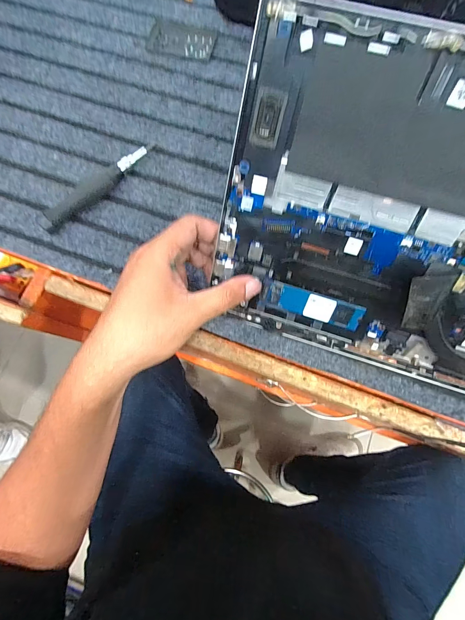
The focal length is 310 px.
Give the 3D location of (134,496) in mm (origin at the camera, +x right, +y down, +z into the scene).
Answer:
(-144, 275, 456)

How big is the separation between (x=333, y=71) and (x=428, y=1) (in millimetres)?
234

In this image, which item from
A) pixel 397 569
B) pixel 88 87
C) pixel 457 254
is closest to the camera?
pixel 457 254

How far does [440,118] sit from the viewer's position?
6.90 inches

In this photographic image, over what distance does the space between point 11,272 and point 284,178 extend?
39.6 cm

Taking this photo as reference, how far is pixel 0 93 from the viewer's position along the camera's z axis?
36.8cm

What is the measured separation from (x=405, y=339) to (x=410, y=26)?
200 millimetres

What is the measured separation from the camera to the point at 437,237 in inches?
8.19

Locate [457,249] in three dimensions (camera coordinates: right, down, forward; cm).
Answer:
(15.1, -4.0, 20.8)

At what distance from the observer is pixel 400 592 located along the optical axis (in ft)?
1.433

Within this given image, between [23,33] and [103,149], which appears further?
[23,33]

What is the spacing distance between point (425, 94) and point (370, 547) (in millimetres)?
584

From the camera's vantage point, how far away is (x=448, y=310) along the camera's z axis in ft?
0.753

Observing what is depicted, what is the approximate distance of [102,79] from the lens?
1.204 ft

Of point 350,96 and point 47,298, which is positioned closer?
point 350,96

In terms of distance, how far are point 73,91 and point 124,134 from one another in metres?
0.089

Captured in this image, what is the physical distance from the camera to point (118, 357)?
0.684ft

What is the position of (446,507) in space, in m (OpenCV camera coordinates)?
(0.340, 0.315, 0.492)

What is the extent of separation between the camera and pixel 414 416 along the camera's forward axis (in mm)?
273

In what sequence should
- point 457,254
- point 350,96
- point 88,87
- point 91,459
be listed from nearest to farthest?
point 350,96
point 457,254
point 91,459
point 88,87

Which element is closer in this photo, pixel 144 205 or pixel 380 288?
pixel 380 288

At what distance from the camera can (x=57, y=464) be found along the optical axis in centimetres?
23.1

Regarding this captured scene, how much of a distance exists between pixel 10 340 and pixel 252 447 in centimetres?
90.9
